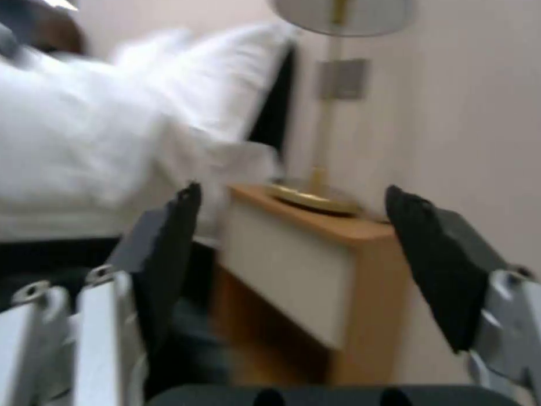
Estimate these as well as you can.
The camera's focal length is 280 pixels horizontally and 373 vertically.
With pixel (36, 154) as zero, what's the depth of pixel (490, 39)? Reply in plain English. -> The camera's distance to pixel (490, 39) is greater than its distance to pixel (36, 154) by 122 millimeters.
From where this photo was taken, how far away is pixel (78, 234)? Reply in plain English. -> The estimated depth of pixel (78, 234) from the camera is 572 millimeters.
I want to know how far pixel (325, 41) is from the camera. Reply in plain English. -> In camera coordinates, pixel (325, 41) has a depth of 950 millimeters.
Which one is farther, camera-wise: pixel (199, 140) or pixel (118, 99)? Reply in plain English. -> Comparing pixel (199, 140) with pixel (118, 99), the object at greater depth is pixel (199, 140).
